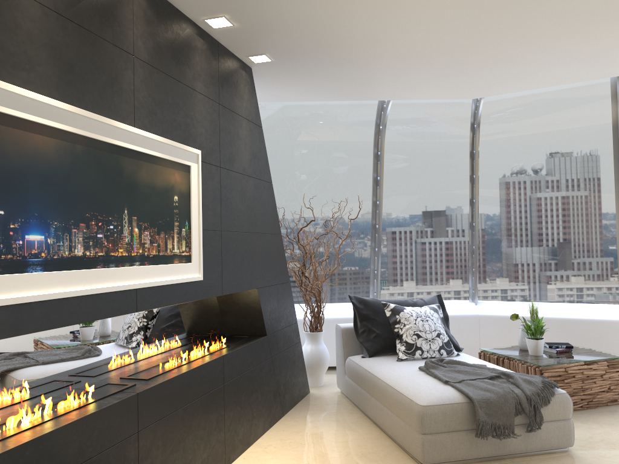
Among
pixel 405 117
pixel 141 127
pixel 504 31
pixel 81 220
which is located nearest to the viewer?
pixel 81 220

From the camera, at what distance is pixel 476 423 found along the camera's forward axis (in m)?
3.59

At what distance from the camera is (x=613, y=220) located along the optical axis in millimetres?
5980

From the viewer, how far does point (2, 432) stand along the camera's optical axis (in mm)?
2115

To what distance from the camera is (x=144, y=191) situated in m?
2.78

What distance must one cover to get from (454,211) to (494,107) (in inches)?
52.6

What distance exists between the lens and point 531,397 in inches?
143

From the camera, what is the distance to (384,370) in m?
4.44

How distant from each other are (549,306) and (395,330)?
8.14 feet

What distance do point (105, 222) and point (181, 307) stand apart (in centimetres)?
147

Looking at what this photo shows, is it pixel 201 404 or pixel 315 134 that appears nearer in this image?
pixel 201 404

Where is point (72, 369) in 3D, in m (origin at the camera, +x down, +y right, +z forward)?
(0.71, -1.22, 2.77)

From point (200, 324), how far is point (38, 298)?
2.08m

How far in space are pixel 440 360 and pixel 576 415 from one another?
1.29 metres

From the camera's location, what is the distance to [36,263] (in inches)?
81.7

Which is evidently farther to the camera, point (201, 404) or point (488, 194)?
point (488, 194)

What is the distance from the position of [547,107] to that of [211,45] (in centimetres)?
403

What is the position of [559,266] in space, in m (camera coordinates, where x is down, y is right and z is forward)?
(0.41, 2.97, 6.38)

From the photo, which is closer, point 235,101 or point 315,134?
point 235,101

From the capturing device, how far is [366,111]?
618cm

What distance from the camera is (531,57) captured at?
4.13m

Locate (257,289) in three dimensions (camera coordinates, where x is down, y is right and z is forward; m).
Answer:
(0.45, -0.41, 4.21)

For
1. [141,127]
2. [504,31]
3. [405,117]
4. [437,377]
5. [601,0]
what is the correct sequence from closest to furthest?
[141,127] → [601,0] → [504,31] → [437,377] → [405,117]
